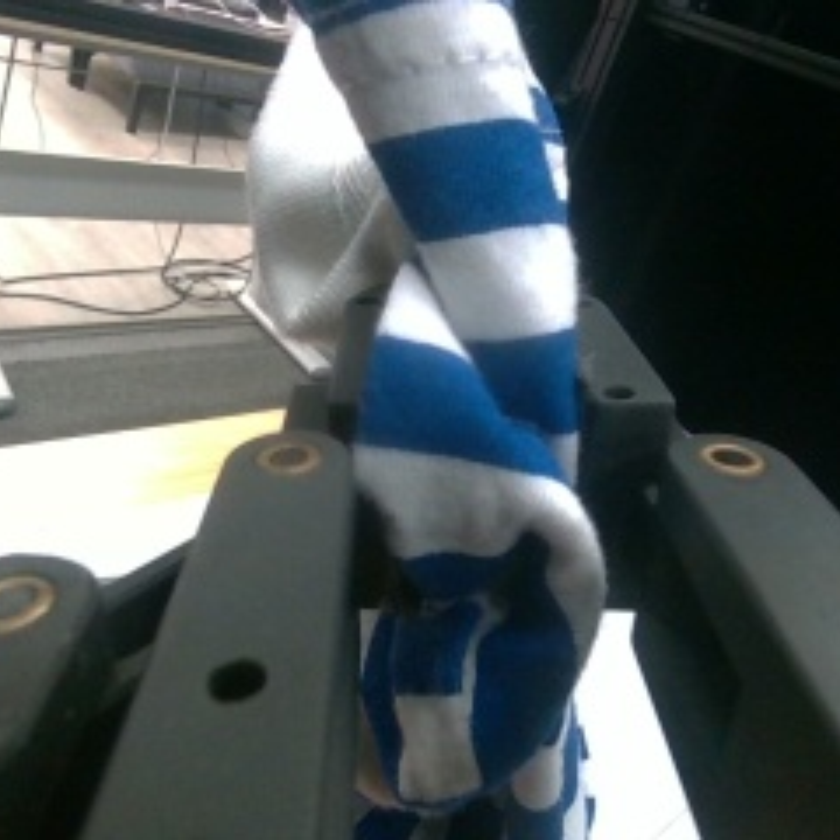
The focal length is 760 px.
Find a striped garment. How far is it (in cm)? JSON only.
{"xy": [463, 435], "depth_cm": 7.9}
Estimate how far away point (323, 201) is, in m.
0.12
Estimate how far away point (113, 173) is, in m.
1.74
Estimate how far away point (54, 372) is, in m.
1.68
